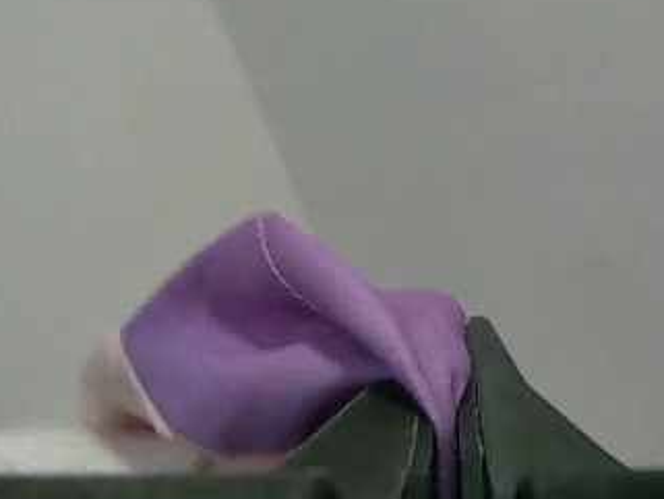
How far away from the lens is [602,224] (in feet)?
2.621

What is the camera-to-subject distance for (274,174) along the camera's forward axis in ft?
3.925

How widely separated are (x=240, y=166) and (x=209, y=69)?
14.0cm

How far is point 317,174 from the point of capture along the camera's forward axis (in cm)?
116.2

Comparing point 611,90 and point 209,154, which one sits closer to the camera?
point 611,90

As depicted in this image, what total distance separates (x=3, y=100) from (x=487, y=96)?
0.563 meters

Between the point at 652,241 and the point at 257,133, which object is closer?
the point at 652,241

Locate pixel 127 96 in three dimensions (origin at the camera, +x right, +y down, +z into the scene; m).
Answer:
(-0.258, -0.197, 1.083)

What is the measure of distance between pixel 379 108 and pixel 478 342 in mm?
899

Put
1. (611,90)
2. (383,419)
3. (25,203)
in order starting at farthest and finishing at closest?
(25,203) → (611,90) → (383,419)

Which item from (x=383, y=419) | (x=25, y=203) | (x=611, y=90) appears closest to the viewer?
(x=383, y=419)

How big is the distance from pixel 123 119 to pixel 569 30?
0.593 meters

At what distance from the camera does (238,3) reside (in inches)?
44.82

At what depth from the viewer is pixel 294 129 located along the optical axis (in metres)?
1.157

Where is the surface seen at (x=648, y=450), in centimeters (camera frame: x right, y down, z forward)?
(34.9, 22.3, 86.9)

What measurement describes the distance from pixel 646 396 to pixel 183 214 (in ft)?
2.075

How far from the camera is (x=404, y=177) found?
3.334ft

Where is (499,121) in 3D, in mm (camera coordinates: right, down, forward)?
(181, -138, 859)

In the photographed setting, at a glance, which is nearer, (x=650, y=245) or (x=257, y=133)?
(x=650, y=245)

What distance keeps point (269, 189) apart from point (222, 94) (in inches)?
5.84

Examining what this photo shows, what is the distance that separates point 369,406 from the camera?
100 mm

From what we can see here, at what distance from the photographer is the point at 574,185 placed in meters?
0.810

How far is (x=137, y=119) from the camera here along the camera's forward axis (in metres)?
1.091
